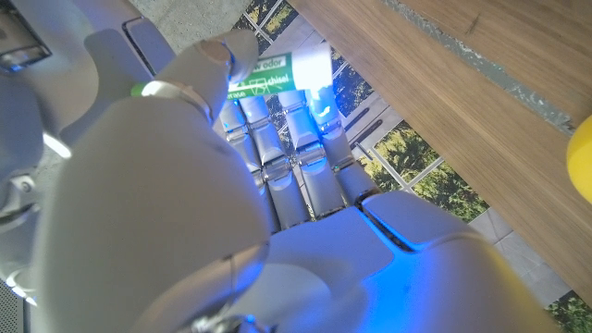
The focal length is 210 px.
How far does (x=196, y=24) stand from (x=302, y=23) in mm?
410

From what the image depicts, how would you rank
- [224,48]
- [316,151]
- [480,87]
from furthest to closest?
[480,87] > [316,151] > [224,48]

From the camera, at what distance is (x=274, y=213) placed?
0.134 metres

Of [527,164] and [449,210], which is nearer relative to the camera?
[527,164]

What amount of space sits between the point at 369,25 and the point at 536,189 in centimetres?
32.1

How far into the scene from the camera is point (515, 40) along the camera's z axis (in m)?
0.174

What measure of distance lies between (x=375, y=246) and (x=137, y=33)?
0.181m

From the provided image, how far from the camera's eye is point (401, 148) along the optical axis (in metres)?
0.482

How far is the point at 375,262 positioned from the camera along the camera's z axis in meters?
0.061

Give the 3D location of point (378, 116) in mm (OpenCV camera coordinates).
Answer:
(218, -127, 517)

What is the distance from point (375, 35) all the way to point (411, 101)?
0.132 meters

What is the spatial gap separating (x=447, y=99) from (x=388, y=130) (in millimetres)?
197

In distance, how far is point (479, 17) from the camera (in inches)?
7.38

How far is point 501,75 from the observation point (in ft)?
0.672

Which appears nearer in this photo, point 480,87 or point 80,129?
point 80,129

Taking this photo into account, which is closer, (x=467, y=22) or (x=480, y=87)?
(x=467, y=22)

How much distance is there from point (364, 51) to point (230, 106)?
0.402 meters

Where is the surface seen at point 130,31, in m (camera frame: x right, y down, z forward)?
(-0.104, -0.083, 0.135)

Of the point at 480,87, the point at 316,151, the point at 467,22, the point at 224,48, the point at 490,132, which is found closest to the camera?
the point at 224,48

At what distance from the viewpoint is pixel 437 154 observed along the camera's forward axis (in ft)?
1.483

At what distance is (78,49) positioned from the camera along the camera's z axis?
117 millimetres

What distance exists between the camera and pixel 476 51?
0.211m

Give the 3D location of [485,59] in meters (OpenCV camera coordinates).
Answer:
(0.196, -0.104, 0.210)
